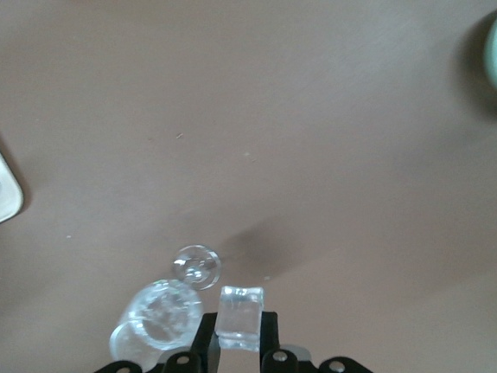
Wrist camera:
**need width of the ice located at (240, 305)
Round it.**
2 centimetres.

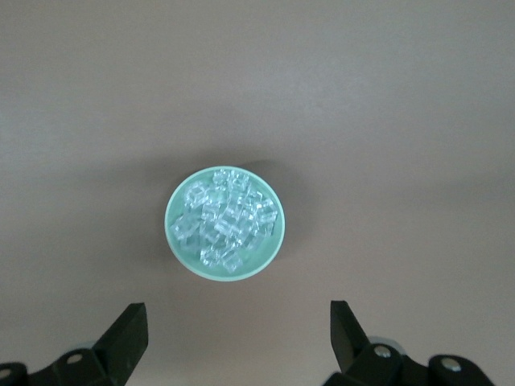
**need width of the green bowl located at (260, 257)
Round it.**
13 centimetres.

